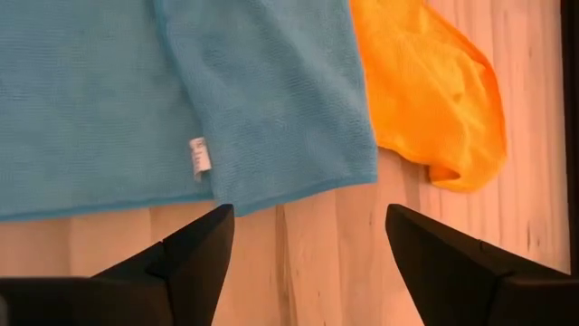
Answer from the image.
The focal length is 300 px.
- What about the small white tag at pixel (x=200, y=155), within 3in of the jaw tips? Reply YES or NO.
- NO
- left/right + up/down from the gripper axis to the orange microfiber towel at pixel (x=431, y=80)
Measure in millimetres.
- The gripper should go 112mm to the right and 35mm up.
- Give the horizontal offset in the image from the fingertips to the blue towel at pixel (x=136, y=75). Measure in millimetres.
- I'd say 109mm to the left.
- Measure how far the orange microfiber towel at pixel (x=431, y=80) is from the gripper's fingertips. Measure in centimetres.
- About 20.4cm straight-line.
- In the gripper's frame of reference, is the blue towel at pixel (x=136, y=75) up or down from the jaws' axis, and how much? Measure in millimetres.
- The up/down move of the end effector in its own frame that lines it up with the blue towel at pixel (x=136, y=75) is 43mm up.
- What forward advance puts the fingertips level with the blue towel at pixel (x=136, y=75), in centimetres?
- Close to 10.0cm.
